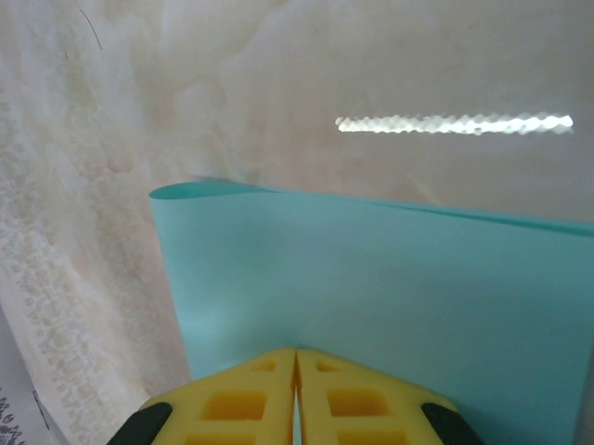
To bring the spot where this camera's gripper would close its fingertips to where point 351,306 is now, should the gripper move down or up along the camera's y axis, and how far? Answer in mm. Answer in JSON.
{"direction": "up", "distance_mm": 18}

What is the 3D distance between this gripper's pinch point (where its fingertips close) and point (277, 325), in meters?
0.011

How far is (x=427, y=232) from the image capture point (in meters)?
0.063

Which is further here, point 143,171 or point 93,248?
point 93,248

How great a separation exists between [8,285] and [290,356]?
17.12 inches

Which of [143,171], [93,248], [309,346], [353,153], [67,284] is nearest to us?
[353,153]

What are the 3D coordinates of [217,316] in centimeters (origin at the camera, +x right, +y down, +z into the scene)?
(-2.5, 2.8, 11.4)

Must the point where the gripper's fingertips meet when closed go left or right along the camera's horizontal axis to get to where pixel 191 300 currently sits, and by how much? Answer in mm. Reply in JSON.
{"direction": "left", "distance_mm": 35}

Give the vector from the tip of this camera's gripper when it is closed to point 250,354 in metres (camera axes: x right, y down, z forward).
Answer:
(-0.015, 0.003, 0.016)

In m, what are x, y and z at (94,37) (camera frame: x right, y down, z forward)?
(-0.061, -0.057, 0.108)

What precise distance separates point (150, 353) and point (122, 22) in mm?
132

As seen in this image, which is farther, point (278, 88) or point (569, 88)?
point (278, 88)

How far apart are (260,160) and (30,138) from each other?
0.535ft

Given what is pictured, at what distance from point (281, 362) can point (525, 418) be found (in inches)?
1.84

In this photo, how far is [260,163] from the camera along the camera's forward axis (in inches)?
3.15

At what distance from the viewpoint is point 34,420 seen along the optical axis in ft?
2.004

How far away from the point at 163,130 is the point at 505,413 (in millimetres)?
102

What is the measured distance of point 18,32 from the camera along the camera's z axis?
5.75 inches

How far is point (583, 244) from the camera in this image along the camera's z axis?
0.049m

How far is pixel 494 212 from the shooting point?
0.173ft

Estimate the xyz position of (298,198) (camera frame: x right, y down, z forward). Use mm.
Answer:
(0, -6, 77)

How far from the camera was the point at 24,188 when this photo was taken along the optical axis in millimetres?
218

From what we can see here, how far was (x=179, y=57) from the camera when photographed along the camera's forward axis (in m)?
0.086

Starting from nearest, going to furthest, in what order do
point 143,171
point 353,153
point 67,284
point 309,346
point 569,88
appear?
point 569,88
point 353,153
point 309,346
point 143,171
point 67,284

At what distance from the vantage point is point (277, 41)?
0.218 ft

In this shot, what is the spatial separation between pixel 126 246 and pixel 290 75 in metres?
0.107
